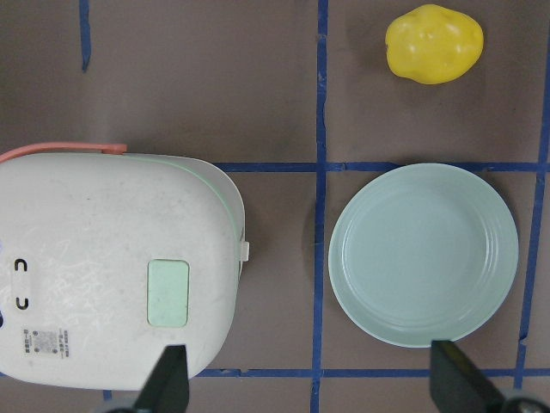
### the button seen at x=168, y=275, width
0.025 m

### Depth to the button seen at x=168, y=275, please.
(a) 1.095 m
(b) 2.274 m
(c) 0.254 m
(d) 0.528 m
c

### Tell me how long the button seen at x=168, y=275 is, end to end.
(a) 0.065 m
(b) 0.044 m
b

